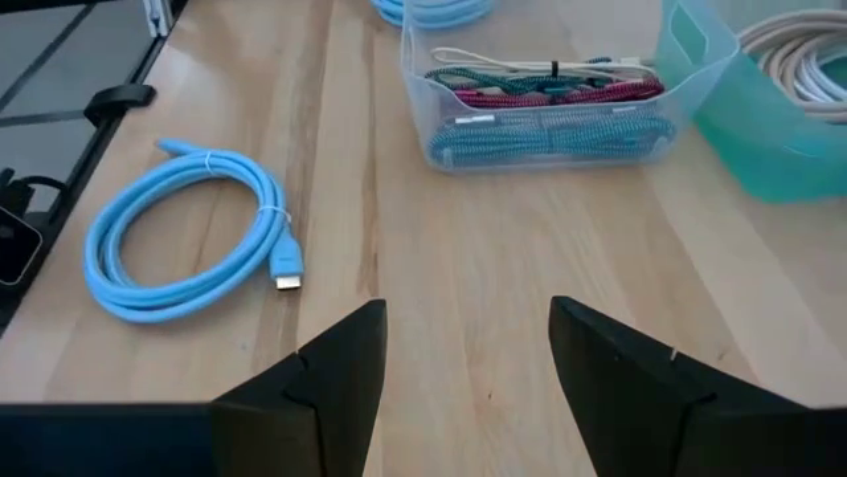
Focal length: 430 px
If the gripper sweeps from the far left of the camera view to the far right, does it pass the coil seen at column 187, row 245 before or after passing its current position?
Before.

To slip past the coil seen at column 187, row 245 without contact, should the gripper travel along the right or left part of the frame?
Right.

